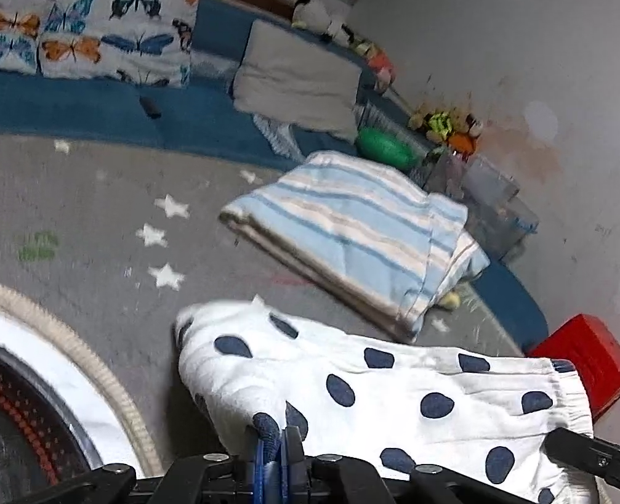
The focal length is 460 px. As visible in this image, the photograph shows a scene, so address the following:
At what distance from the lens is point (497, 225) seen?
1.641 m

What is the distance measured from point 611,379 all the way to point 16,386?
4.726 feet

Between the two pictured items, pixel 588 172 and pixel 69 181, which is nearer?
pixel 69 181

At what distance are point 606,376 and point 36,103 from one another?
1.807 meters

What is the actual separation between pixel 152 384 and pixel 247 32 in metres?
1.854

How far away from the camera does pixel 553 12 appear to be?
64.57 inches

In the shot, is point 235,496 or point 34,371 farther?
point 34,371

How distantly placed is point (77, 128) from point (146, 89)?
1.592 feet

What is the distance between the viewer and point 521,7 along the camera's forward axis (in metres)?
1.763

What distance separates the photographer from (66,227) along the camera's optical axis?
29.3 cm

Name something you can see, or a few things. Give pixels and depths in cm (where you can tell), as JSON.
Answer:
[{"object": "grey star-patterned mat", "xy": [34, 202], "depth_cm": 29.5}, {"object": "polka-dot garment", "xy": [398, 405]}, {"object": "red box", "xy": [588, 356], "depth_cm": 119.1}]

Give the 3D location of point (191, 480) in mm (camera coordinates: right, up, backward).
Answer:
(-25, -48, -87)

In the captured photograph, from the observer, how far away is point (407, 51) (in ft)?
7.549

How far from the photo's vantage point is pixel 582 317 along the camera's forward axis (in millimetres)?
1233

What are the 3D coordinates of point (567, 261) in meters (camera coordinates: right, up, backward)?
(1.009, -0.001, -1.593)

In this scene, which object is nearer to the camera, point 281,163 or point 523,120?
point 281,163

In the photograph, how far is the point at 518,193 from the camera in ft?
5.844

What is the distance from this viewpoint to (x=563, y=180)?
163.1 centimetres
